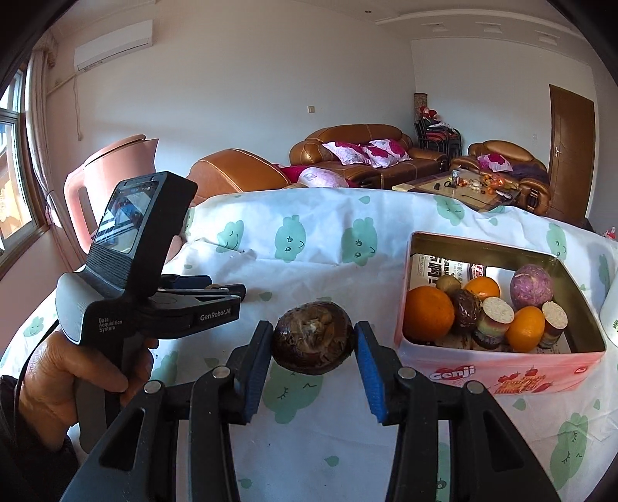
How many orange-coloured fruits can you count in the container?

There are three orange-coloured fruits in the container.

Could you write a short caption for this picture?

A hand-held gripper holds a round brown item above a patterned tablecloth in a living room.

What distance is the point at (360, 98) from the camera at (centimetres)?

Close to 271cm.

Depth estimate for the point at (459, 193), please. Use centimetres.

About 138cm from the camera.

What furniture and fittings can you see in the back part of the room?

There are brown leather sofas and chairs with pink and white cushions, a low table, a wooden door and a wall-mounted air conditioner.

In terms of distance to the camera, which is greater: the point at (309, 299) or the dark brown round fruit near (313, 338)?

The point at (309, 299), by depth.

